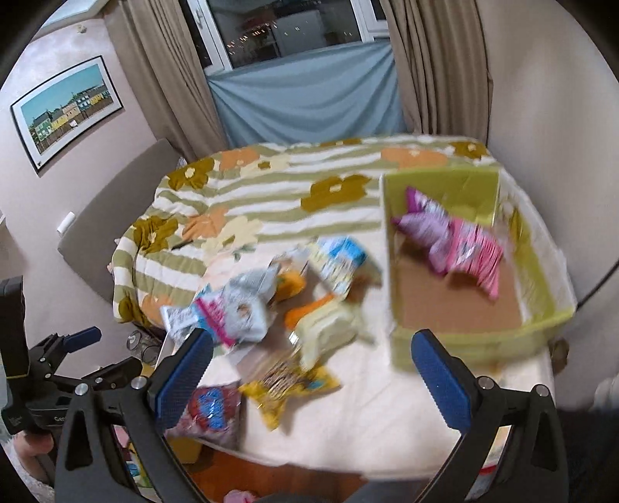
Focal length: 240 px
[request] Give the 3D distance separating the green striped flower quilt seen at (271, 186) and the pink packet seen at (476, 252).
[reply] Looks like 903 mm.
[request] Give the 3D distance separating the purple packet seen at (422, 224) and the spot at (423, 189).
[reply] Looks like 101 mm.
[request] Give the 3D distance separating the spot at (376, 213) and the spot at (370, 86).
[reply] Looks like 1005 mm.
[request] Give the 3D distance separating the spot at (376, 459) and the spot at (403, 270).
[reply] Looks like 299 mm.
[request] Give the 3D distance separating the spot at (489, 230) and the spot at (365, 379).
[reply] Looks like 370 mm.
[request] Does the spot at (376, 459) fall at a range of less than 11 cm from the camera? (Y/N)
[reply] N
